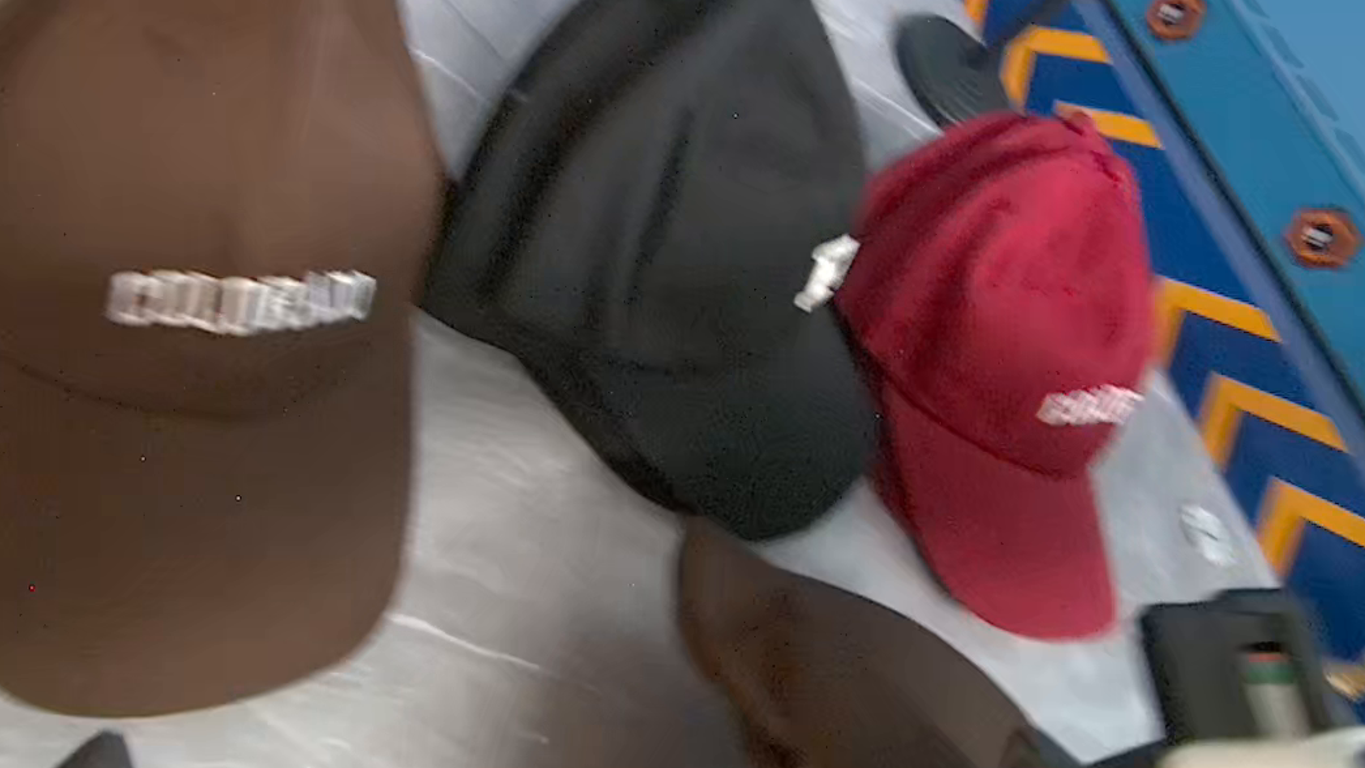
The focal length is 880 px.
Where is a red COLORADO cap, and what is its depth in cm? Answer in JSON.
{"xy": [997, 288], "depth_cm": 41.9}
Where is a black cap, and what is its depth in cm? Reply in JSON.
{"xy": [658, 277], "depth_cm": 34.9}
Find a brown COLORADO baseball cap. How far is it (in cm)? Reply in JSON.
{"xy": [145, 179], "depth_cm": 24.0}
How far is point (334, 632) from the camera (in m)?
0.281
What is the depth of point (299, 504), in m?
0.291
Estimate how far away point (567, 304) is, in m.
0.344
